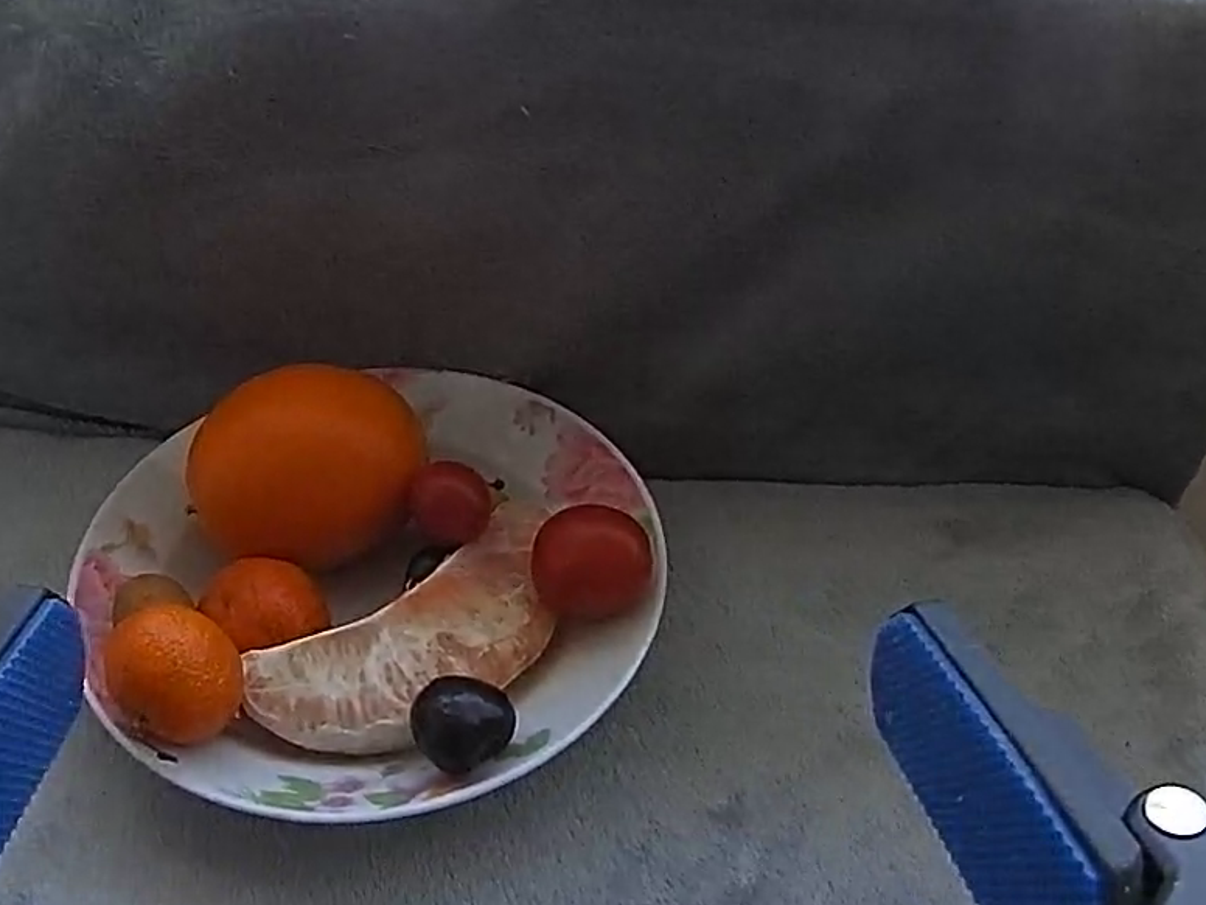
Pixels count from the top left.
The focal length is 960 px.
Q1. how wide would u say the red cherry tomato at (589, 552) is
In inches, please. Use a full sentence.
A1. The physical width of the red cherry tomato at (589, 552) comes out to 1.3in.

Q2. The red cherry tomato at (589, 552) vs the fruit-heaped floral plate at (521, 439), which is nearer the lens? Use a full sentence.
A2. For the red cherry tomato at (589, 552) versus the fruit-heaped floral plate at (521, 439), closer to the camera is the red cherry tomato.

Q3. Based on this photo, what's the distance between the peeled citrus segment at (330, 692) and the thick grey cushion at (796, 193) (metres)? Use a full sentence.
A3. distance from the peeled citrus segment at (330, 692) to the thick grey cushion at (796, 193) is roughly 0.190m

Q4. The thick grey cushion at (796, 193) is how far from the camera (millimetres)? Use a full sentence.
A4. The thick grey cushion at (796, 193) is at a depth of 266mm.

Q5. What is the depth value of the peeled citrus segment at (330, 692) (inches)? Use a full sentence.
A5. In camera coordinates, the peeled citrus segment at (330, 692) has a depth of 9.2in.

